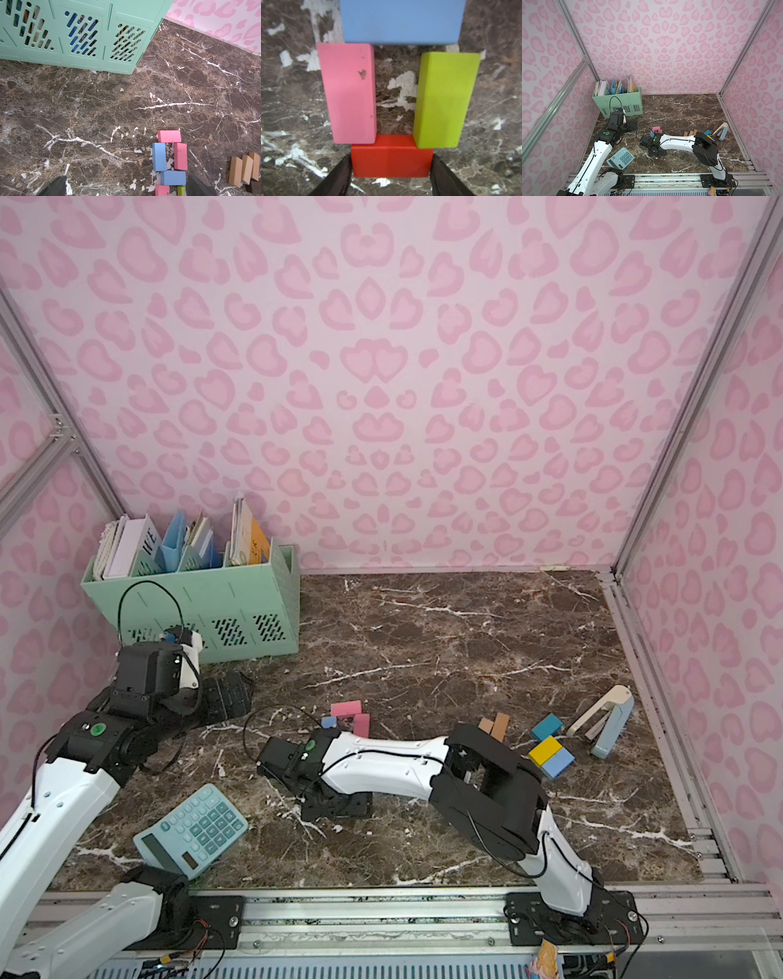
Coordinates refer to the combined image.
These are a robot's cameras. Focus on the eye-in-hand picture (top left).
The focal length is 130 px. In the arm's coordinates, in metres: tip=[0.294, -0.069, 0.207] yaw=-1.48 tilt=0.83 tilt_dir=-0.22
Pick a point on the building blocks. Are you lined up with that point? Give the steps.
Building blocks: at (172, 177)
Going straight down, the gripper lands at: (98, 164)
Gap right in the picture ≈ 0.171 m
Gap up in the picture ≈ -0.029 m
Picture right, in the arm's axes = (cos(yaw), sin(yaw)) = (cos(-1.48), sin(-1.48)) = (0.091, -0.996)
Picture up, in the arm's axes = (-sin(yaw), cos(yaw)) = (0.996, 0.091)
Move = gap right · picture right + gap up · picture up = 0.171 · (0.091, -0.996) + (-0.029) · (0.996, 0.091) = (-0.013, -0.173) m
Goal = tip + move = (0.294, -0.069) + (-0.013, -0.173) = (0.281, -0.242) m
Distance to move = √((-0.013)² + (-0.173)²) = 0.173 m
Lined up (within 0.02 m)? 0.173 ≥ 0.02, so no
